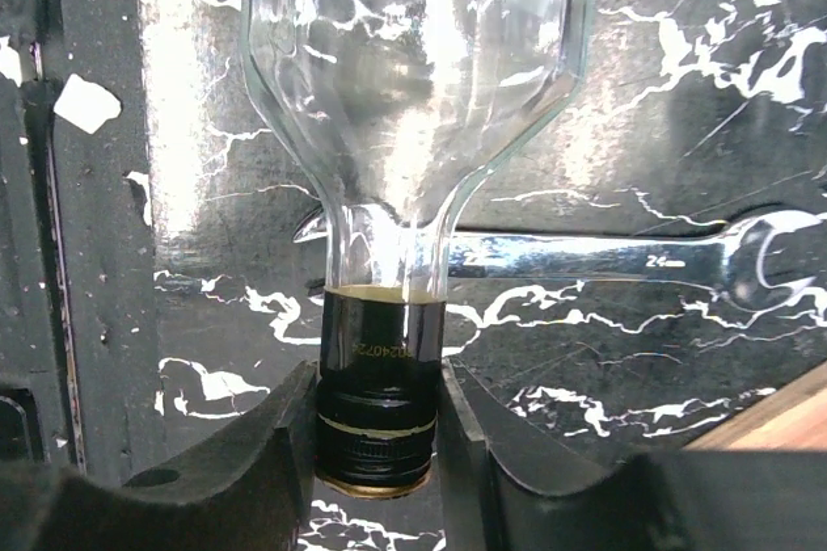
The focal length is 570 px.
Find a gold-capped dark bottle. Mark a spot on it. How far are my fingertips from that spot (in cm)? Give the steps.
Where the fingertips would meet: at (379, 366), depth ≈ 14.9 cm
Gold-capped dark bottle: at (383, 329), depth ≈ 12.7 cm
Forward = object depth − fingertip depth = 12.7 − 14.9 = -2.2 cm
Right of the fingertips ≈ 0.1 cm
Down from the fingertips ≈ -1.1 cm
Distance = √(forward² + right² + down²) = √((-2.2)² + 0.1² + (-1.1)²) = 2.5 cm
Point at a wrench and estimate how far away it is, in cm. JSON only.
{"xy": [714, 261], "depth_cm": 24.2}
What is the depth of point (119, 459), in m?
0.252
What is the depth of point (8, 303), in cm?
21.8
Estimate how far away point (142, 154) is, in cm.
20.4
